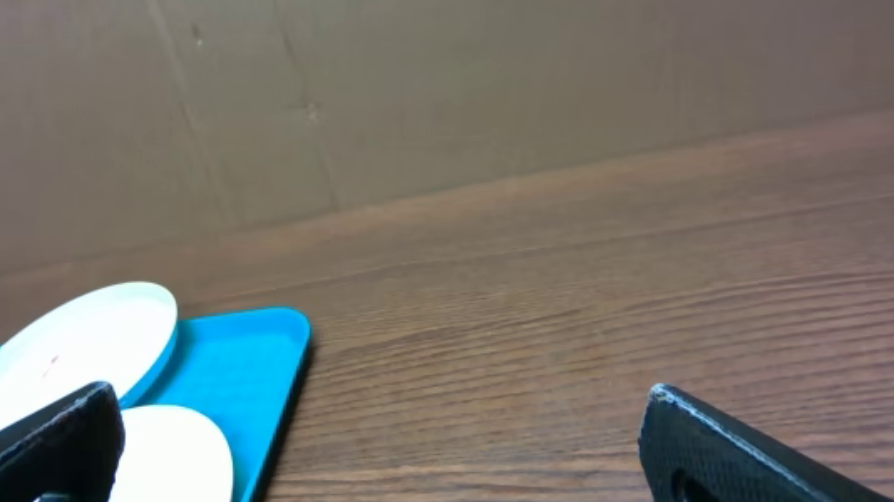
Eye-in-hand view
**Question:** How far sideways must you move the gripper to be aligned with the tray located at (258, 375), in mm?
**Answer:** 93mm left

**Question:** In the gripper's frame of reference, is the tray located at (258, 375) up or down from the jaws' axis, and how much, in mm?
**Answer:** 211mm down

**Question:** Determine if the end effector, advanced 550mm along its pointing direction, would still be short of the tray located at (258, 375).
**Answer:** no

